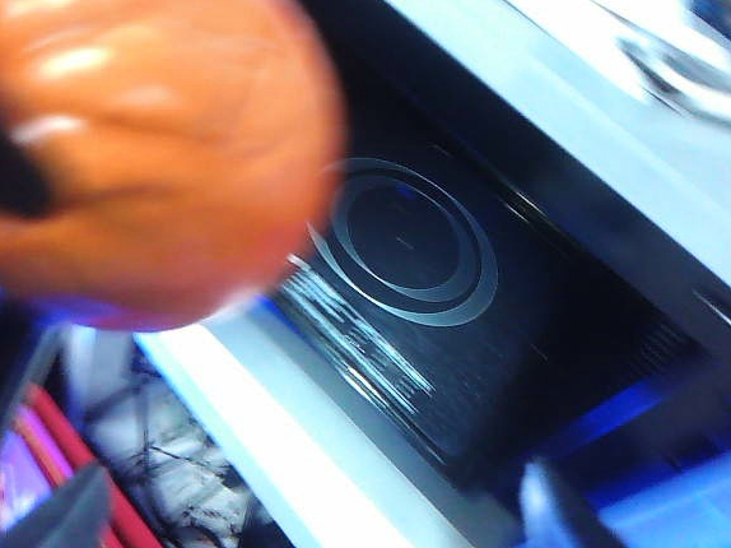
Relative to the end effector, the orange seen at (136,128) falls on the left.
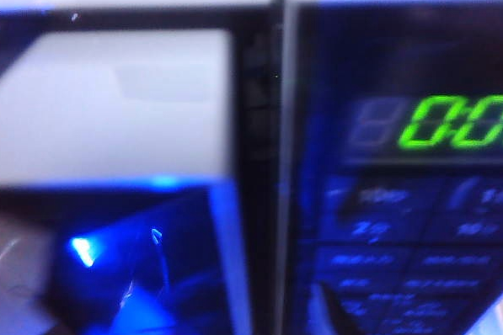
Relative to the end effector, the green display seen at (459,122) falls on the right.
